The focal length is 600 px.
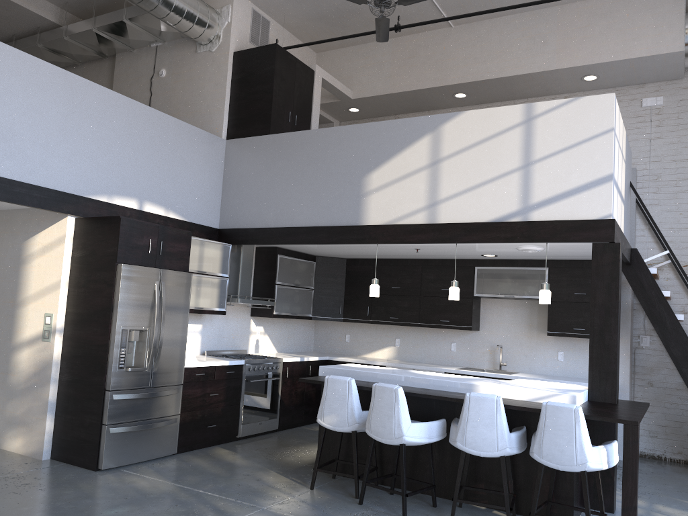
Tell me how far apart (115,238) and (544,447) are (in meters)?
3.86

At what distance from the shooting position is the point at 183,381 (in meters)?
5.79

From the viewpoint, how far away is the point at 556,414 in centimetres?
403

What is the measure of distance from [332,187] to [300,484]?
305 centimetres

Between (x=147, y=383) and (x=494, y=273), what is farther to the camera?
(x=494, y=273)

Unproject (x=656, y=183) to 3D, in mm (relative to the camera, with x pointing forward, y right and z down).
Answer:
(7342, 3846, -1028)

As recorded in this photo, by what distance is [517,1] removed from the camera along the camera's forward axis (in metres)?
7.29

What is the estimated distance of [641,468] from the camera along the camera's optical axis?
256 inches

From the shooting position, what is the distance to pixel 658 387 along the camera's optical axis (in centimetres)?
710

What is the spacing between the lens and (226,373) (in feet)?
20.9

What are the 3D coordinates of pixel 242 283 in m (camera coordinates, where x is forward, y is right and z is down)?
(7.15, -1.21, 0.19)

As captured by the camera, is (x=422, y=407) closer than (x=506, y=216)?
Yes

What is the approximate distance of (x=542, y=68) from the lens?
7.36 meters

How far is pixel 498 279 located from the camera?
7442mm

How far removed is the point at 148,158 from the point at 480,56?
175 inches

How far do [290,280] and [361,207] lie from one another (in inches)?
81.2

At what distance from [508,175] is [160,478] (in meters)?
4.05

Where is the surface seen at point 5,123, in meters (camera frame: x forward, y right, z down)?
(4.92, -2.80, -1.19)

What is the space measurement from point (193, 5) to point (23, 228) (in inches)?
129

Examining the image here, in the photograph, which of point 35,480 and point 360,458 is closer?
point 35,480

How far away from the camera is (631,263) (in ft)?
21.3

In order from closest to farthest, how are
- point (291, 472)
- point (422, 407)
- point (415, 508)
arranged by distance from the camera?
point (415, 508) < point (422, 407) < point (291, 472)

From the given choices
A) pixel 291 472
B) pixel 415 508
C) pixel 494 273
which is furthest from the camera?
pixel 494 273
